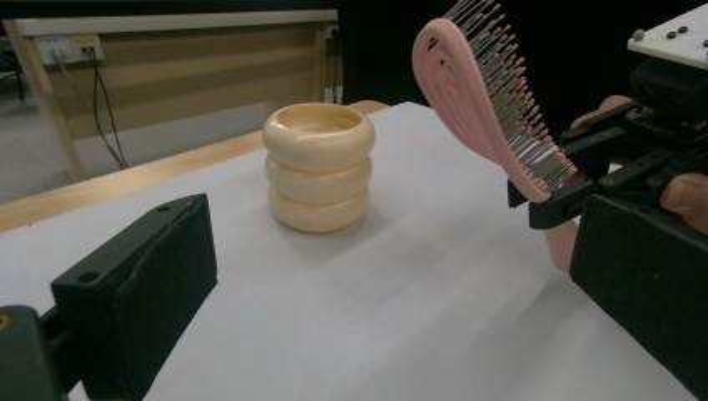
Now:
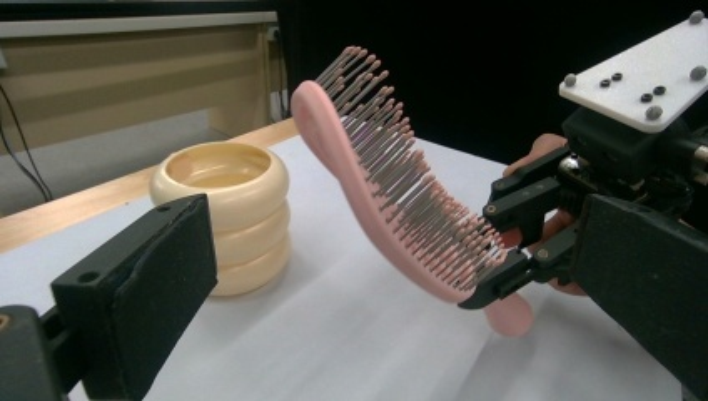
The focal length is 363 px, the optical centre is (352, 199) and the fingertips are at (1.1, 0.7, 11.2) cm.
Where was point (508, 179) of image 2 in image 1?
[576, 130]
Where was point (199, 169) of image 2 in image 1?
[297, 125]
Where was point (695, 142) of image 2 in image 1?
out of view
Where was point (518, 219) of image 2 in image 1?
[585, 162]
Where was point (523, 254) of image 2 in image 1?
[590, 181]
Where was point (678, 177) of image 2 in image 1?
out of view
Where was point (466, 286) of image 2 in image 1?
[547, 193]
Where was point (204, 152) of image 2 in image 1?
[301, 112]
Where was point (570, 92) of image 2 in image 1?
[638, 45]
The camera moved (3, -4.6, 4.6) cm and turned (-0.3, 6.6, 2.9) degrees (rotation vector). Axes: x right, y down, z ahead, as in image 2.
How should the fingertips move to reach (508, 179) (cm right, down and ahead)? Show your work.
Match in image 1: (576, 130)
Lens distortion: small
Corrected for the turn = (576, 130) rotated by (0.3, -6.6, -2.9) degrees = (519, 123)
Shift in y = 123 - 179 = -56 px
Pixels from centre = 123 - 199 = -76 px
Depth = (focal length * move down - pixels from centre * move ahead) / shift = (363 * (-4.6) - (-76) * 4.6) / (-56) = (-1669.8 - (-349.6)) / (-56) = -1320.2 / (-56) = 23.6 cm
Right of the camera = (x - centre x) * depth / focal length = (508 - 352) * 23.6 / 363 = 10.1 cm
Down from the camera = (y - centre y) * depth / focal length = (179 - 199) * 23.6 / 363 = -1.3 cm
Offset = (right, down, depth) - fingertips = (10.1, -1.3, 23.6) - (1.1, 0.7, 11.2) = (9.0, -2.0, 12.4) cm
Between the fingers? no
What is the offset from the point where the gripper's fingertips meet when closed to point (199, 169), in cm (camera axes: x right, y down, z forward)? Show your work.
Match in image 1: (297, 125)
Lens distortion: small
Corrected for the turn = (297, 125) rotated by (0.3, -6.6, -2.9) degrees = (249, 125)
Shift in x = 249 - 199 = 50 px
Pixels from centre = 249 - 352 = -103 px
Depth = (focal length * move right - pixels from centre * move ahead) / shift = (363 * 3 - (-103) * 4.6) / 50 = (1089 - (-473.8)) / 50 = 1562.8 / 50 = 31.3 cm
Right of the camera = (x - centre x) * depth / focal length = (199 - 352) * 31.3 / 363 = -13.2 cm
Down from the camera = (y - centre y) * depth / focal length = (169 - 199) * 31.3 / 363 = -2.6 cm
Offset = (right, down, depth) - fingertips = (-13.2, -2.6, 31.3) - (1.1, 0.7, 11.2) = (-14.3, -3.3, 20.1) cm
Between the fingers? no
